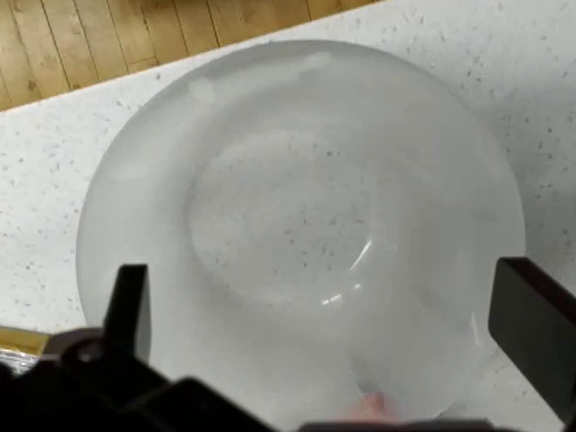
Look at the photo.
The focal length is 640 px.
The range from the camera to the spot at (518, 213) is 29.6 cm.
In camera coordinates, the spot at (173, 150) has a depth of 32.9 cm.
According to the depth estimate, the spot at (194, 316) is 36.5 cm from the camera.
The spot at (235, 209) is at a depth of 36.7 cm.
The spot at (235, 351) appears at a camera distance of 36.4 cm.
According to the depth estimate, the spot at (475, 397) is 41.5 cm from the camera.
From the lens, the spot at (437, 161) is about 32.4 cm away.
